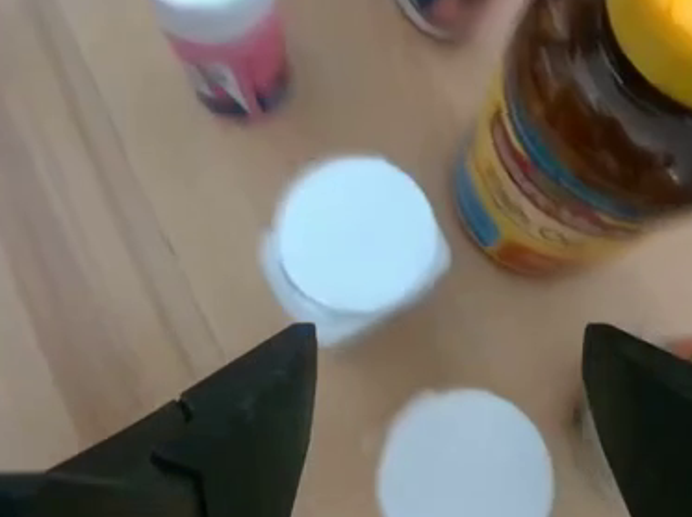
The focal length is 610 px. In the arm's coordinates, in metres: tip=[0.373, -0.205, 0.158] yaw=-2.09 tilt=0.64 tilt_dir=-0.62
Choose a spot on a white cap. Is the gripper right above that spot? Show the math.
White cap: at (464, 464)
Going straight down, the gripper lands at: (406, 380)
Offset right in the picture ≈ 0.009 m
Offset up in the picture ≈ -0.025 m
Picture right, in the arm's axes = (cos(yaw), sin(yaw)) = (cos(-2.09), sin(-2.09)) = (-0.496, -0.868)
Picture up, in the arm's axes = (-sin(yaw), cos(yaw)) = (0.868, -0.496)
Move = offset right · picture right + offset up · picture up = 0.009 · (-0.496, -0.868) + (-0.025) · (0.868, -0.496) = (-0.026, 0.005) m
New position = tip + move = (0.373, -0.205) + (-0.026, 0.005) = (0.347, -0.200) m
Length of the move = √((-0.026)² + 0.005²) = 0.026 m
Lined up (within 0.02 m)? 0.026 ≥ 0.02, so no
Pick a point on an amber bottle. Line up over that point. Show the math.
Amber bottle: at (646, 112)
Going straight down, the gripper lands at: (406, 380)
Offset right in the picture ≈ 0.042 m
Offset up in the picture ≈ 0.049 m
Picture right, in the arm's axes = (cos(yaw), sin(yaw)) = (cos(-2.09), sin(-2.09)) = (-0.496, -0.868)
Picture up, in the arm's axes = (-sin(yaw), cos(yaw)) = (0.868, -0.496)
Move = offset right · picture right + offset up · picture up = 0.042 · (-0.496, -0.868) + 0.049 · (0.868, -0.496) = (0.022, -0.061) m
New position = tip + move = (0.373, -0.205) + (0.022, -0.061) = (0.395, -0.266) m
Length of the move = √(0.022² + (-0.061)²) = 0.065 m
Lined up to begin with (within 0.02 m)? 0.065 ≥ 0.02, so no
